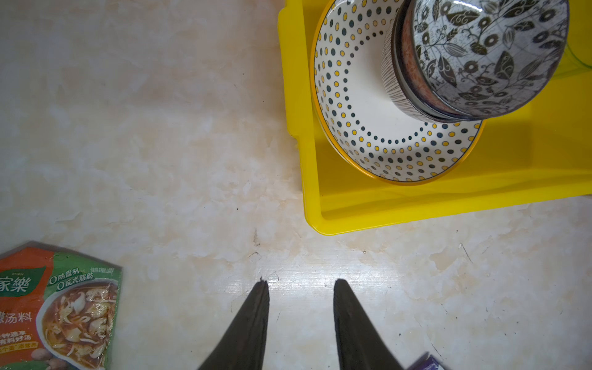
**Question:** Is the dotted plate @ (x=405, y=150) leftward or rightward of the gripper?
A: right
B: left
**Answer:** A

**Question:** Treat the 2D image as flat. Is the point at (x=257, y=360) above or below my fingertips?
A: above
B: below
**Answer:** B

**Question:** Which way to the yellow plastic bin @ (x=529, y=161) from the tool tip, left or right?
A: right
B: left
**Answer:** A

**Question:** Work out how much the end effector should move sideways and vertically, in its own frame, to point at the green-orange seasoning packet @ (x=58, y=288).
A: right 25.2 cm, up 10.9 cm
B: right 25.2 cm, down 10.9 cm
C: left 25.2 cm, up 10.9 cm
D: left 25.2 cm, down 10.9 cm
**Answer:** D

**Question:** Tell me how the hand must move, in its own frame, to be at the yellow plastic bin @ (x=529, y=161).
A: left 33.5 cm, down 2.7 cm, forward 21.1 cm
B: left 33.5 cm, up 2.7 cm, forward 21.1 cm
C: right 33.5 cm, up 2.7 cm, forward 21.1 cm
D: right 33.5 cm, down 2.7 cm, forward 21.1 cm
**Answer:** D

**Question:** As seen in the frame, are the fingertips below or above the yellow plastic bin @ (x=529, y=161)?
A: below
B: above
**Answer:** A

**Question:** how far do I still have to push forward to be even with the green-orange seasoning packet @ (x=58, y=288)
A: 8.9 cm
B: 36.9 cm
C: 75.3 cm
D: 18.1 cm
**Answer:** A

